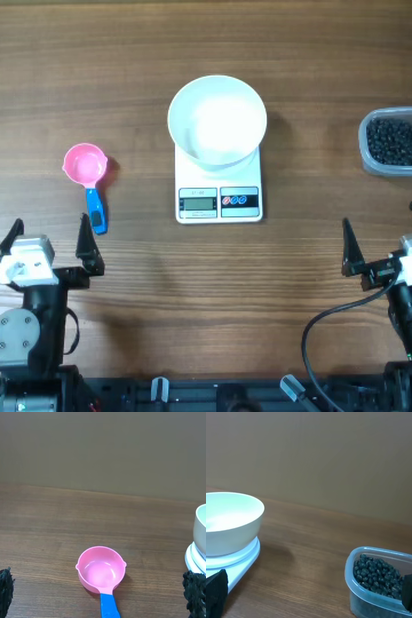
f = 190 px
Operator: What's the remaining forward stroke to the bowl at <212, 521>?
1) 11.0 inches
2) 18.7 inches
3) 31.9 inches
Robot: 1) 11.0 inches
Operator: hmm, the bowl at <212, 521>... left of my hand or right?
1) left
2) right
Robot: 1) left
